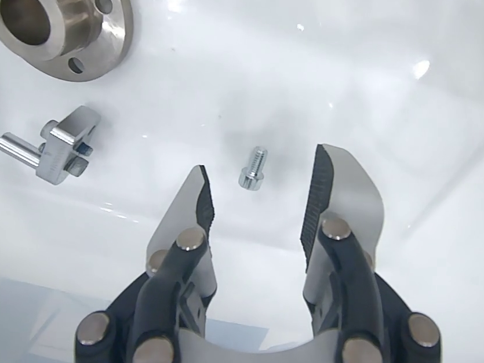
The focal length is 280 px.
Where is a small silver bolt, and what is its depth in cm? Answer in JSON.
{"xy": [253, 169], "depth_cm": 15.2}
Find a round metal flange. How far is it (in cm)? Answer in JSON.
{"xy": [58, 17], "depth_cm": 9.3}
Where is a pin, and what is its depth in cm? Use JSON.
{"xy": [55, 144], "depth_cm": 12.4}
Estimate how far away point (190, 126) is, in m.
0.147
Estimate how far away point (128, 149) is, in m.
0.157
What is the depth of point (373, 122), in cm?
14.3
